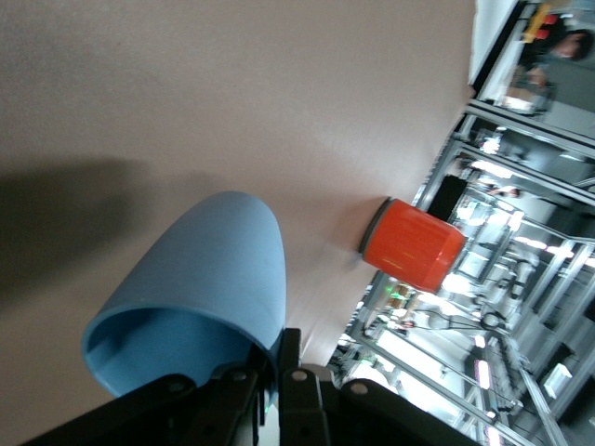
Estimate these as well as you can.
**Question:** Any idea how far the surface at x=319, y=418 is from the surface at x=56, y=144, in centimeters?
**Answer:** 16.8 centimetres

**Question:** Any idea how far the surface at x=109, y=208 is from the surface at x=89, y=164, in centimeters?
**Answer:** 3.2 centimetres

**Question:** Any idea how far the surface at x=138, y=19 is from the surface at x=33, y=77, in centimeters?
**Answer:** 5.7 centimetres

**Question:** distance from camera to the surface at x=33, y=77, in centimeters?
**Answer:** 14.9 centimetres

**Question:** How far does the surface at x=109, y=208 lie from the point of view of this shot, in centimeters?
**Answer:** 21.3 centimetres

